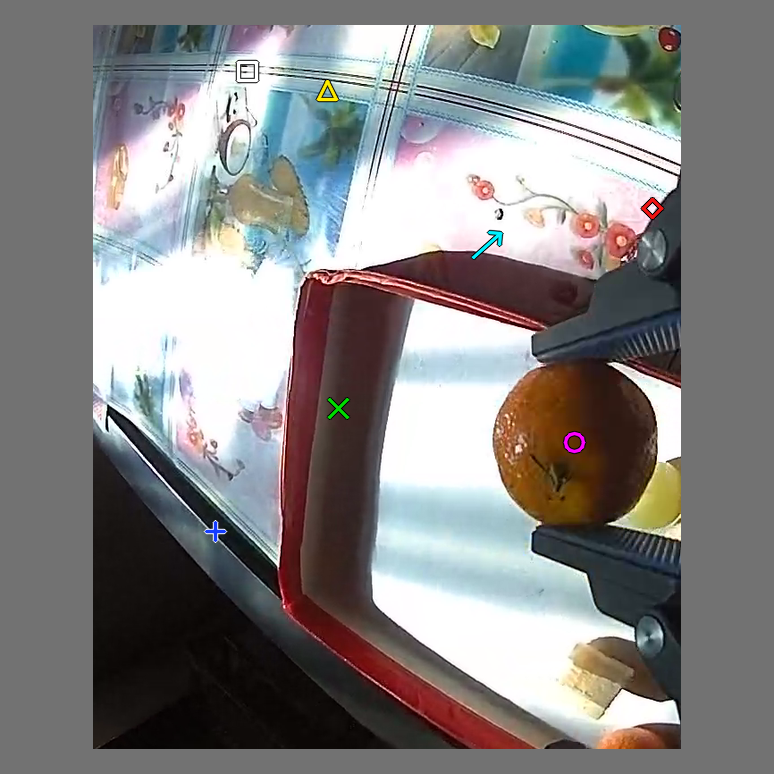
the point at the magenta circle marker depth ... 102 mm
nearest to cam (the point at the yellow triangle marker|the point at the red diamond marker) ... the point at the red diamond marker
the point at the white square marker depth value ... 271 mm
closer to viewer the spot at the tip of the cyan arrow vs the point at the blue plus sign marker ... the spot at the tip of the cyan arrow
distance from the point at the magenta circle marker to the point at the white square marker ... 282 mm
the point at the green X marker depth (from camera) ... 267 mm
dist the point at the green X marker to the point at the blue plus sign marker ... 186 mm
